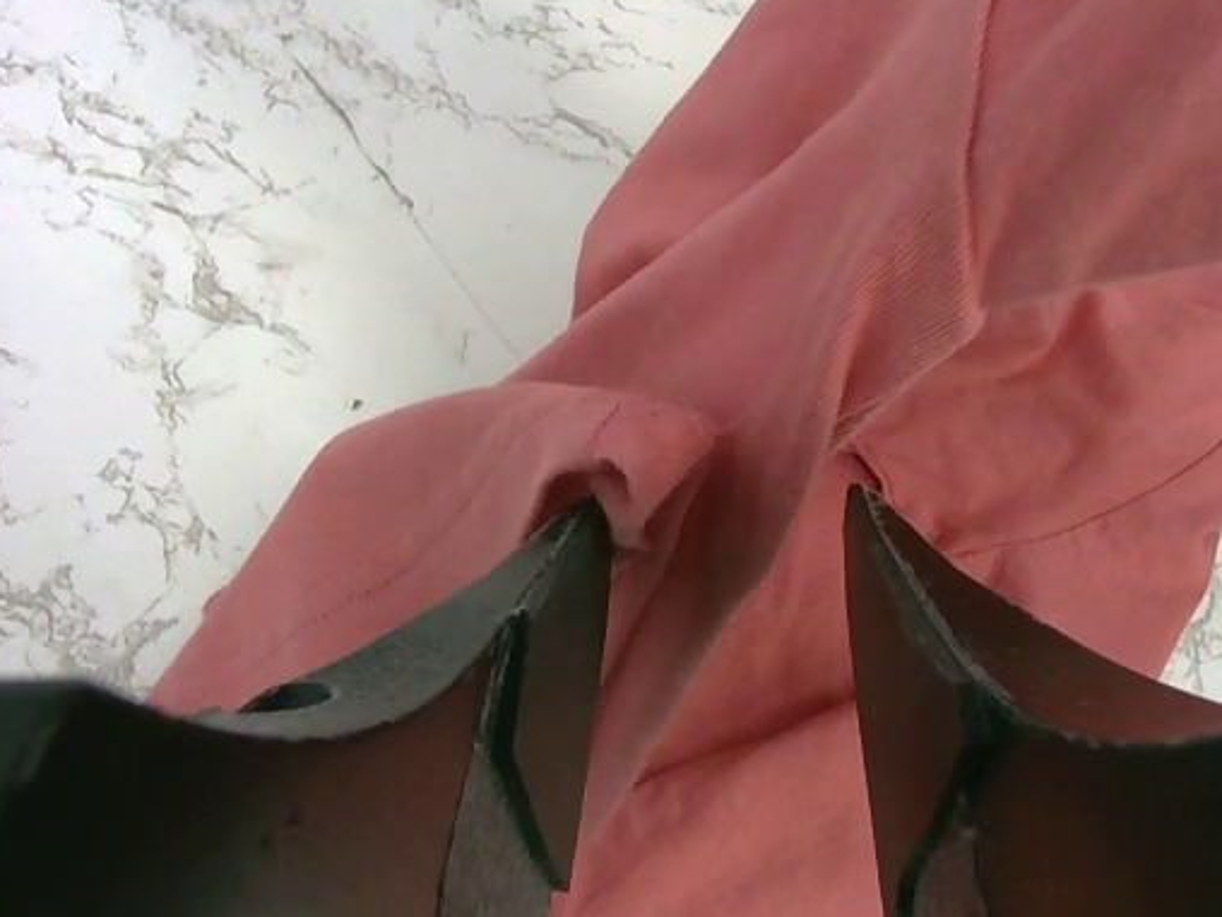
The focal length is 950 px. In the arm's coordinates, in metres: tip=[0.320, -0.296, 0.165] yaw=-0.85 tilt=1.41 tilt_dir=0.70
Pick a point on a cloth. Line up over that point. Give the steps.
Cloth: at (987, 217)
Where the gripper would land: (717, 538)
Offset right in the picture ≈ 0.029 m
Offset up in the picture ≈ 0.027 m
Picture right, in the arm's axes = (cos(yaw), sin(yaw)) = (cos(-0.85), sin(-0.85)) = (0.660, -0.751)
Picture up, in the arm's axes = (-sin(yaw), cos(yaw)) = (0.751, 0.660)
Move = offset right × picture right + offset up × picture up = 0.029 × (0.660, -0.751) + 0.027 × (0.751, 0.660) = (0.039, -0.004) m
Target = tip + move = (0.320, -0.296) + (0.039, -0.004) = (0.359, -0.300) m
Length of the move = √(0.039² + (-0.004)²) = 0.039 m
Already lined up (within 0.02 m)? 0.039 ≥ 0.02, so no
